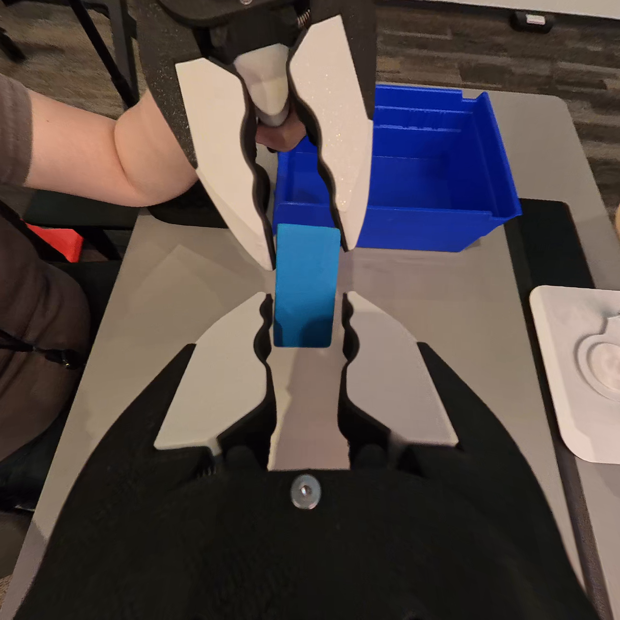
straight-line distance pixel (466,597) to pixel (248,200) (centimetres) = 13.2
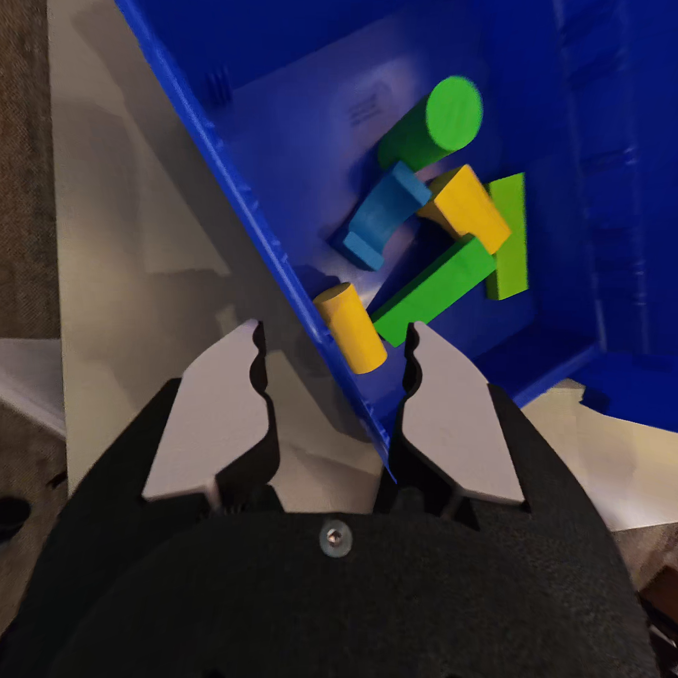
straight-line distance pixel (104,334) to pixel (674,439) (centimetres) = 68.0
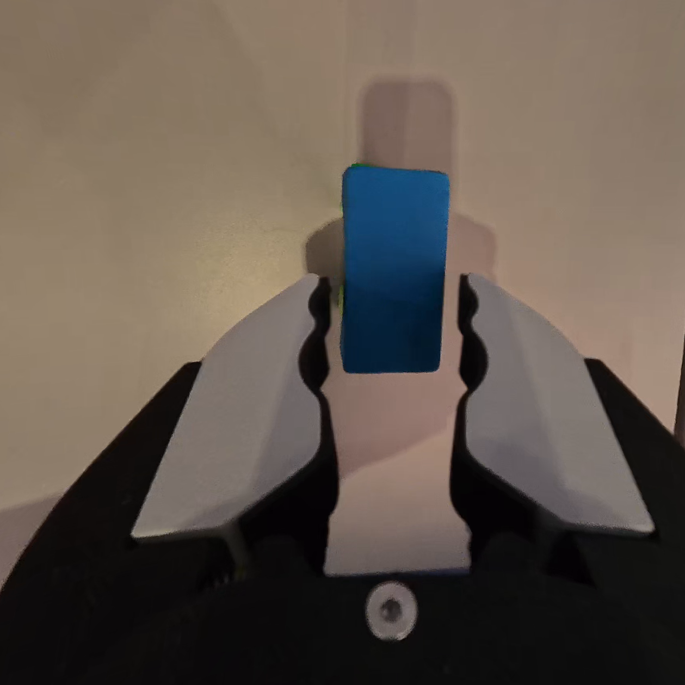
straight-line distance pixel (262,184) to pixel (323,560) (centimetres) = 22.8
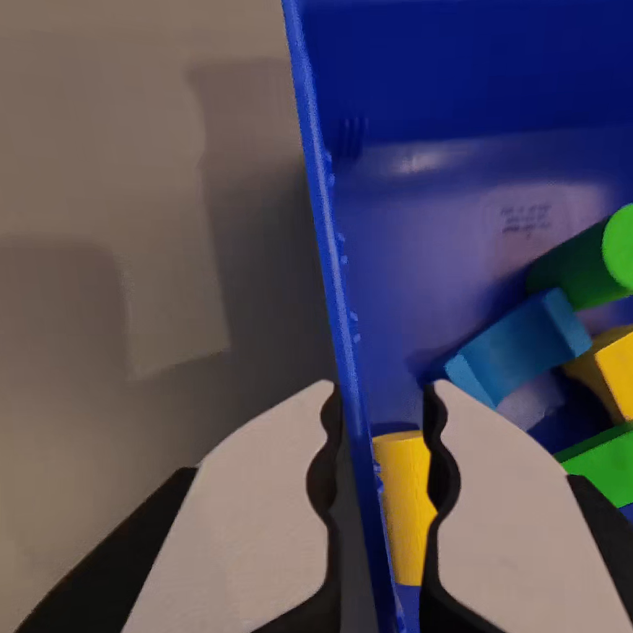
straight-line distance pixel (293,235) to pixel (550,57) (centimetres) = 11.9
